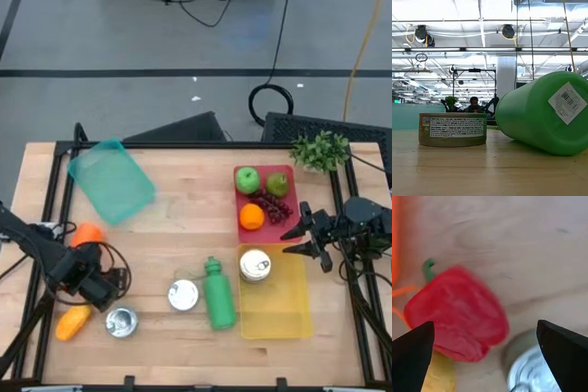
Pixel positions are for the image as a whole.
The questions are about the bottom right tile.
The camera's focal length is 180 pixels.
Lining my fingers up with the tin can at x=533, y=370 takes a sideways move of 53 mm right.
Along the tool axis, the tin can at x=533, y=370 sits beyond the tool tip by 41 mm.
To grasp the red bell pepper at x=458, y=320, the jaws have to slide left.
